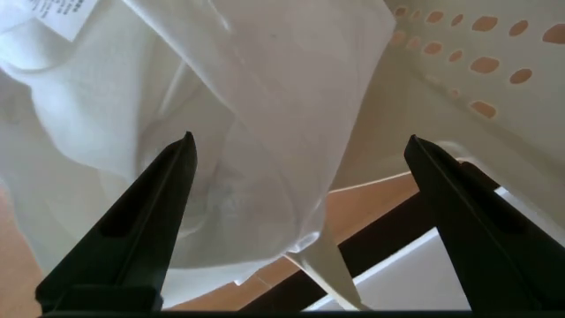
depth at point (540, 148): 20.7 centimetres
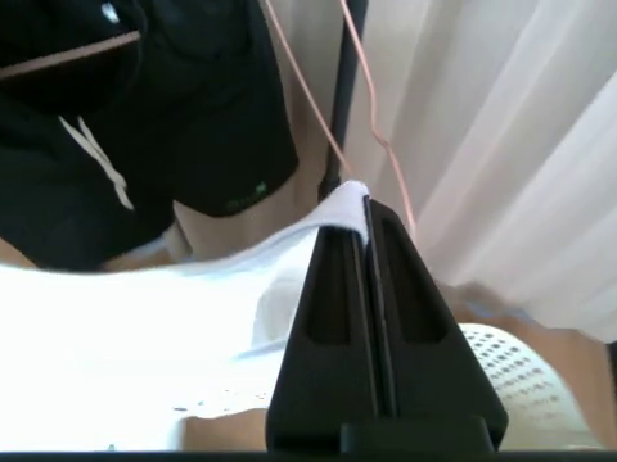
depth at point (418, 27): 63.0 centimetres
